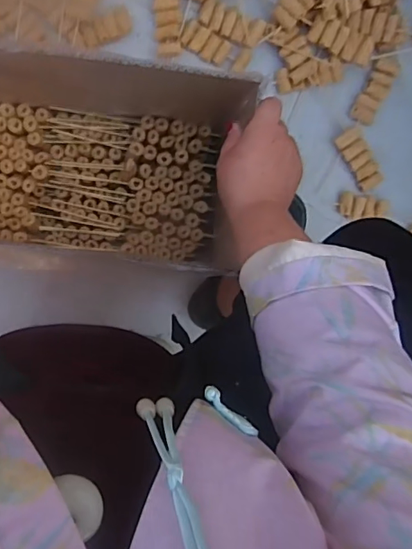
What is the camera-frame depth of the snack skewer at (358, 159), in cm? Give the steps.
Edge pixels: (344, 130), (373, 189)
Actual size parallel to the image plane ≈ 10.6 cm
Size in the image = sqrt((373 - 344)^2 + (189 - 130)^2) = 66 px
Focal length ≈ 500 px
Depth = focal length * actual size / size in the image = 500 * 10.6 / 66 = 80.3 cm
